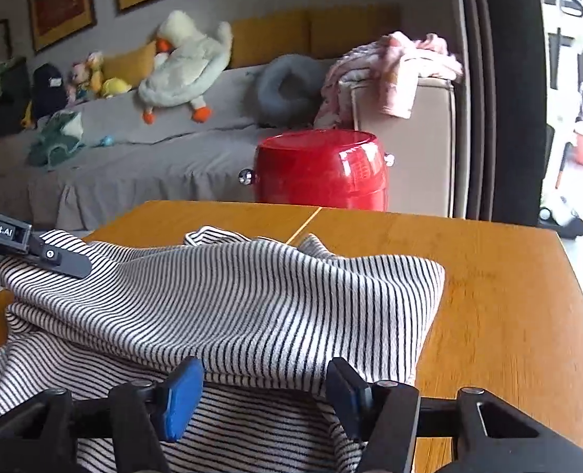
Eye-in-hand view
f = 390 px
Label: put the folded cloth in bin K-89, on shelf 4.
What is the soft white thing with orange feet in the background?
A plush toy bird
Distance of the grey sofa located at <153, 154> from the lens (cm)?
136.1 centimetres
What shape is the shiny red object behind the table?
It is rounded like a drum, with a flat top.
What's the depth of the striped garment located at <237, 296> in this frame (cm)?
19.4 centimetres
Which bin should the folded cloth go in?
The folded cloth should go in bin K-89.
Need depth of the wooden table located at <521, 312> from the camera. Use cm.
24.2 centimetres
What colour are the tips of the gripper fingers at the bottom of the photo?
Blue
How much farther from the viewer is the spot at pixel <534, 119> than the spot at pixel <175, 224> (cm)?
69.3 centimetres
